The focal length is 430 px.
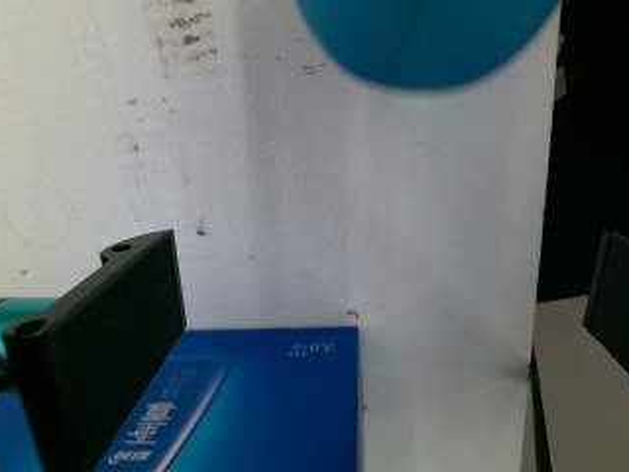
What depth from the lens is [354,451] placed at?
0.230 m

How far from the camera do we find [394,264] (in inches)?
12.93

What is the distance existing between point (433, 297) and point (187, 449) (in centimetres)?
20.2

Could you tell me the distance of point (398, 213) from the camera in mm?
314

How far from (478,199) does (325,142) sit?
0.119 metres

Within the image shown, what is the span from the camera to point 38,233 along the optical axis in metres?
0.346

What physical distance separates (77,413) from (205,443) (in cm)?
20.3

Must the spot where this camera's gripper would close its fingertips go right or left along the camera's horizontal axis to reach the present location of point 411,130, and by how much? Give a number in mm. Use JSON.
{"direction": "right", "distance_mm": 50}

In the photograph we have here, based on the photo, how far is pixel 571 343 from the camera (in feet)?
3.376

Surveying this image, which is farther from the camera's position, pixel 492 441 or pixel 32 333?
pixel 492 441

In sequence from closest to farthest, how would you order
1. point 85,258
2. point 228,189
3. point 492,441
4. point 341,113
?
point 341,113 → point 228,189 → point 85,258 → point 492,441

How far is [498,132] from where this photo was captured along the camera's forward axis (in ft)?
0.947

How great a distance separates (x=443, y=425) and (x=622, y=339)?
334mm

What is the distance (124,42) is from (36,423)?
289 millimetres

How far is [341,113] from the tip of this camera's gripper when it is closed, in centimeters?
20.4

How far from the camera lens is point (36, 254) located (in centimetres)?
35.3

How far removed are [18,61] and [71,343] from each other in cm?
31.9

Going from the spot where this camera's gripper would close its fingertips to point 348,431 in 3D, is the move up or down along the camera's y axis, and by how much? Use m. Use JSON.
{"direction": "down", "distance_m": 0.105}

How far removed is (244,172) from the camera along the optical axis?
0.315 meters

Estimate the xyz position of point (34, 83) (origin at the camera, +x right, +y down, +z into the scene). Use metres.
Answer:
(-0.192, -0.105, 0.308)

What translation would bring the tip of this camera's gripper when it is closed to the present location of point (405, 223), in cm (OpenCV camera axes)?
(5.1, -1.7, 20.4)

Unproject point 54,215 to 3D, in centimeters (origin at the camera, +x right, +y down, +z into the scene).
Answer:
(-19.8, -1.6, 34.0)

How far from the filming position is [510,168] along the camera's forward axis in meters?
0.296

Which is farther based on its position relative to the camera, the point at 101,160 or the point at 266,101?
the point at 101,160

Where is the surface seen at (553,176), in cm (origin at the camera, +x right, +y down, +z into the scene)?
(20.9, -5.3, 35.8)

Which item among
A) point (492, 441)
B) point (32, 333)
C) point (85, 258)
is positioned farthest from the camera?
point (492, 441)

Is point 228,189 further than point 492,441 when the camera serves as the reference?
No
